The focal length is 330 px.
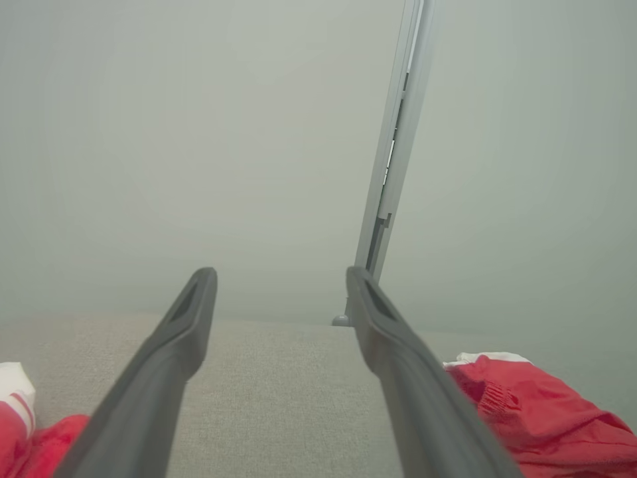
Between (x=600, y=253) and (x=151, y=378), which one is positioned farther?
(x=600, y=253)

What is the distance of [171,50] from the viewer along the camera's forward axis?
0.577 m

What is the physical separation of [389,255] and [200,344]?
0.724 metres

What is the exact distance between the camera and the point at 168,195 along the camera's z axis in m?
0.643

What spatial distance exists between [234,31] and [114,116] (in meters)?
0.274

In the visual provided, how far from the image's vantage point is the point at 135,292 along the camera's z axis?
2.229 feet

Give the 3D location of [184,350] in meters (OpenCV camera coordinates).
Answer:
(-0.031, 0.026, 0.071)

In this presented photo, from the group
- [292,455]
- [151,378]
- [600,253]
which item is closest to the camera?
[151,378]

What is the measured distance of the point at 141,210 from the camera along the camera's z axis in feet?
2.095

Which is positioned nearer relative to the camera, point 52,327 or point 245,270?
point 52,327

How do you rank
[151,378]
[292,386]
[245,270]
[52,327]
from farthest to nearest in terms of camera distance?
1. [245,270]
2. [52,327]
3. [292,386]
4. [151,378]

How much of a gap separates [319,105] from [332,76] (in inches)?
2.26

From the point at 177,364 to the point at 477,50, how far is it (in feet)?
2.658

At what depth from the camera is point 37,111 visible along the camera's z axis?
0.556 m

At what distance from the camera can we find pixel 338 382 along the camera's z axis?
0.352 m

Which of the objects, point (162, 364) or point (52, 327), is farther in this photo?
point (52, 327)

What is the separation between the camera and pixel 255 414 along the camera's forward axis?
0.940ft

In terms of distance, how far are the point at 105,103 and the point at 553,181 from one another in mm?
962

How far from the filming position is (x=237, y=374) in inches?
13.27

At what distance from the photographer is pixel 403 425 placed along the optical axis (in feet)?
0.213

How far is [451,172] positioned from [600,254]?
18.40 inches

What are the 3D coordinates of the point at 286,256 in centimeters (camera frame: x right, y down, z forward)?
(-7.2, 4.0, 72.3)

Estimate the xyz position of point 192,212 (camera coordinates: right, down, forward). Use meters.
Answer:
(-0.262, -0.056, 0.660)
